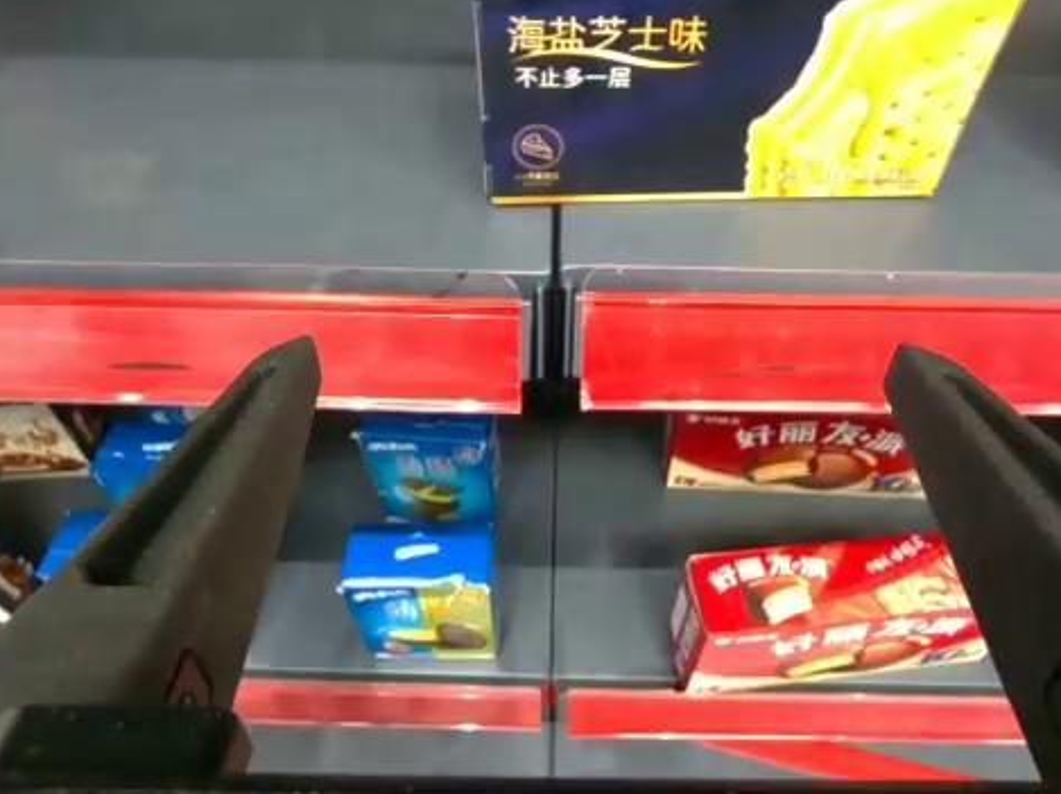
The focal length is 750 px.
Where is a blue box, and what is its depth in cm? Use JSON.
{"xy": [415, 587], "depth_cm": 49.8}
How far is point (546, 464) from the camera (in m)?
0.69
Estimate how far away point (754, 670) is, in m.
0.55
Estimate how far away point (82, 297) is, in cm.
24.9
